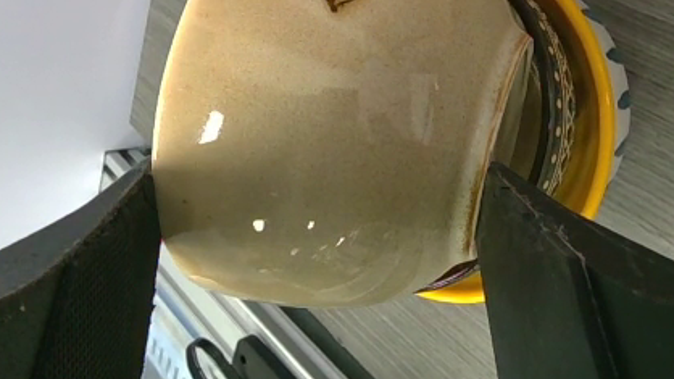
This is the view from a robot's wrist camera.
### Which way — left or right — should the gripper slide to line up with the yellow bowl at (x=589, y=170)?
right

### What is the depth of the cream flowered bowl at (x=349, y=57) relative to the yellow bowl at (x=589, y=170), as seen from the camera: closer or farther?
closer

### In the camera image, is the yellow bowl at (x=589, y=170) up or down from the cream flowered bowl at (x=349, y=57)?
down

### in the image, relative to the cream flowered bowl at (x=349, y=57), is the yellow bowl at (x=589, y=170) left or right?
right

